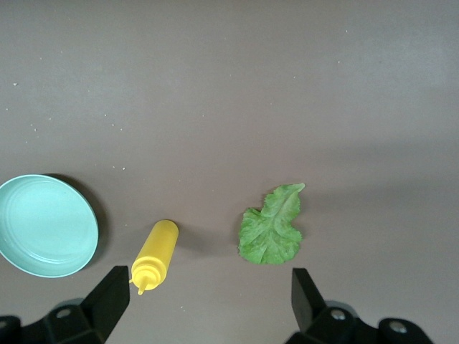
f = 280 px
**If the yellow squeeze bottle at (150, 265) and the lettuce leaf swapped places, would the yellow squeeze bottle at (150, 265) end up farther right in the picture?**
Yes.

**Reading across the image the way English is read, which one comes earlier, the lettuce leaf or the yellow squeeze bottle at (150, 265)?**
The yellow squeeze bottle.

